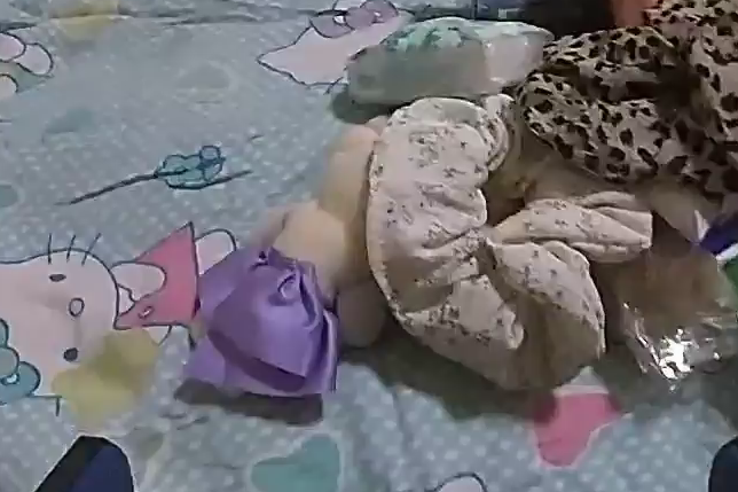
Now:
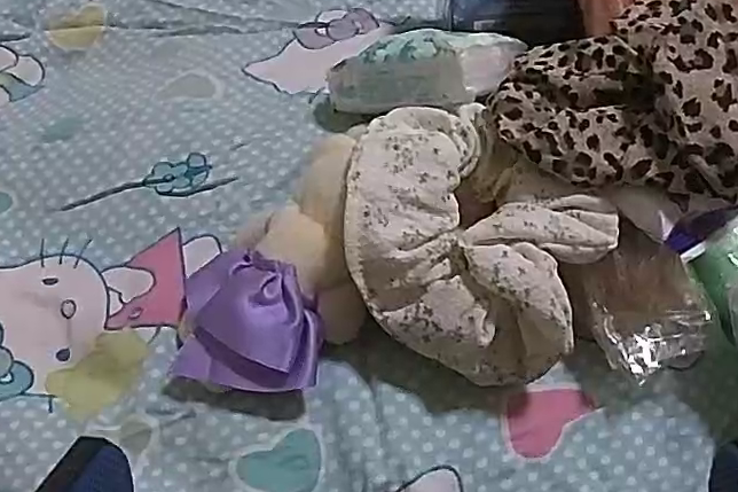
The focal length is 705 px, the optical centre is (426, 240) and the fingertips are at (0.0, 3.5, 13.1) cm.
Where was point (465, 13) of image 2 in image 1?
[489, 1]
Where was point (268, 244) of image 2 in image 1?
[286, 241]
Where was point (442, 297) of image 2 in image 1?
[469, 298]
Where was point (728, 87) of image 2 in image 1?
out of view
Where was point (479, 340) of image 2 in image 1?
[507, 343]
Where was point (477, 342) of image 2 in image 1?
[505, 345]
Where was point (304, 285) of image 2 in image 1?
[324, 284]
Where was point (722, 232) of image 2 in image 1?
out of view
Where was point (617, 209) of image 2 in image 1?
[650, 207]
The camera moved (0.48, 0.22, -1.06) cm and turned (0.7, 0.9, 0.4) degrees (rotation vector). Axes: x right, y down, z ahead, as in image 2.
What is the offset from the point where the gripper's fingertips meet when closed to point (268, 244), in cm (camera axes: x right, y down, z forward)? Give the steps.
In image 1: (286, 241)
Lens distortion: small
With the camera's turn undone = (286, 241) rotated by (-0.7, -0.9, -0.4) degrees = (274, 251)
Disparity in y = 251 − 244 = 7 px, too small to triangulate
Depth by eye ≈ 24.1 cm
Right of the camera = (x − centre x) × depth / focal length = (268 − 426) × 24.1 / 705 = -5.4 cm
Down from the camera = (y − centre y) × depth / focal length = (244 − 240) × 24.1 / 705 = 0.1 cm
Offset = (right, down, depth) − fingertips = (-5.4, 0.1, 24.1) − (0.0, 3.5, 13.1) = (-5.4, -3.4, 11.0) cm
Between the fingers? no
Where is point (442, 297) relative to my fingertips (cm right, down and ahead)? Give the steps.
In image 1: (469, 298)
Lens distortion: small
With the camera's turn undone = (469, 298) rotated by (-0.7, -0.9, -0.4) degrees = (458, 306)
Disparity in x = 458 − 442 = 16 px
Pixels from centre = 458 − 426 = 32 px
Depth = (focal length × move right − pixels from centre × move ahead) / disparity = (705 × 0.48 − 32 × (-1.06)) / 16 = (338.4 − (-33.92)) / 16 = 372.32 / 16 = 23.3 cm
Right of the camera = (x − centre x) × depth / focal length = (442 − 426) × 23.3 / 705 = 0.5 cm
Down from the camera = (y − centre y) × depth / focal length = (297 − 240) × 23.3 / 705 = 1.9 cm
Offset = (right, down, depth) − fingertips = (0.5, 1.9, 23.3) − (0.0, 3.5, 13.1) = (0.5, -1.6, 10.2) cm
Between the fingers? no
